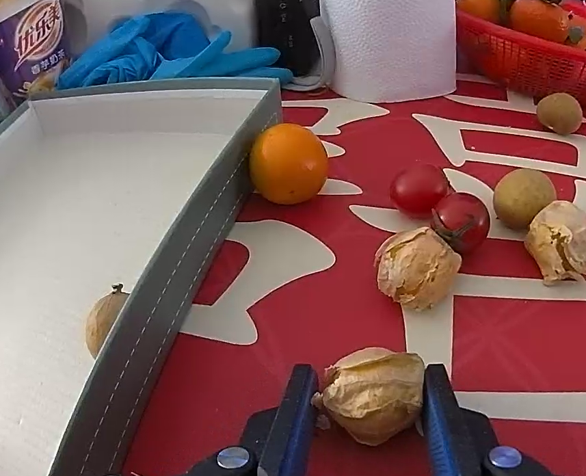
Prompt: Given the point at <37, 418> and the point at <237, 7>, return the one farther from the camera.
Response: point at <237, 7>

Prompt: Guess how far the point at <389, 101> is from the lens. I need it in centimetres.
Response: 24.4

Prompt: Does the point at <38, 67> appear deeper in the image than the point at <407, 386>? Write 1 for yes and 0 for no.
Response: 1

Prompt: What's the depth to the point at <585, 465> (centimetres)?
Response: 9.1

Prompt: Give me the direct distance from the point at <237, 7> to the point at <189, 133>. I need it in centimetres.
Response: 9.5

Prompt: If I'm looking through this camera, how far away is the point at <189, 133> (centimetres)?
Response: 23.8

